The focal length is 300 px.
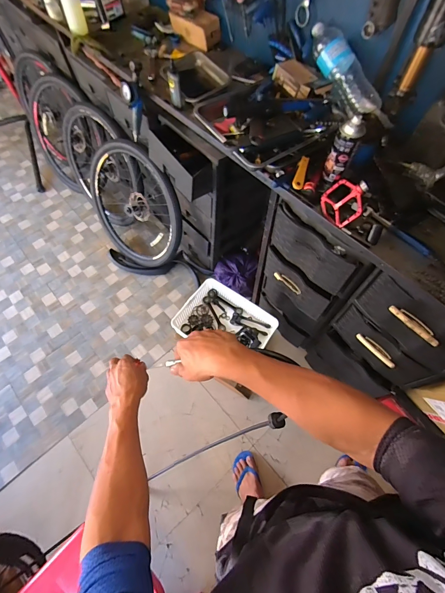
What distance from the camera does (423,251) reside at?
74.5 centimetres

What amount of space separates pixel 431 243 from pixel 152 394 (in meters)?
1.270

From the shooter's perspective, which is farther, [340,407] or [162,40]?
[162,40]

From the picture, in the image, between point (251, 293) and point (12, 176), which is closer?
point (251, 293)

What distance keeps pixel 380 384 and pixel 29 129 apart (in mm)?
2687

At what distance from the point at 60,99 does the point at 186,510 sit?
236.9 cm

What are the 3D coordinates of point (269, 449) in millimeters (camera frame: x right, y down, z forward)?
(212, 687, 1332)

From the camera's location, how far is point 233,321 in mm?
1145

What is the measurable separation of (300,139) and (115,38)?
3.322ft

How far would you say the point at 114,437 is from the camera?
48.5cm

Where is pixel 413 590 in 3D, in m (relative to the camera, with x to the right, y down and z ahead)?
(0.137, 0.211, 0.213)

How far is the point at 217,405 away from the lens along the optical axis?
1399 mm

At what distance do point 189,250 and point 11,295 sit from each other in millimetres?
1051

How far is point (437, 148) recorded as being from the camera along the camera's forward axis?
80.9 centimetres

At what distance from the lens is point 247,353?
42.8 cm

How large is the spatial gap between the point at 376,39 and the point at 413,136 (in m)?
0.275

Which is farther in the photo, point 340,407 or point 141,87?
point 141,87

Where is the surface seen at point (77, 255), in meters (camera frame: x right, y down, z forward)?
(-0.897, -0.253, 1.827)

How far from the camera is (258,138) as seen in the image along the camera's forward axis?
0.758 meters

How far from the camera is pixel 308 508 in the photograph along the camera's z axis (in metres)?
0.484

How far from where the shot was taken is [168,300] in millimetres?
1652

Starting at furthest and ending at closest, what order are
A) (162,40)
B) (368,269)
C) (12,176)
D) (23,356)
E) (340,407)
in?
1. (12,176)
2. (23,356)
3. (162,40)
4. (368,269)
5. (340,407)

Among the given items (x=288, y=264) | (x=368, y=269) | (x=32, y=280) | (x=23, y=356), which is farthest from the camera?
(x=32, y=280)
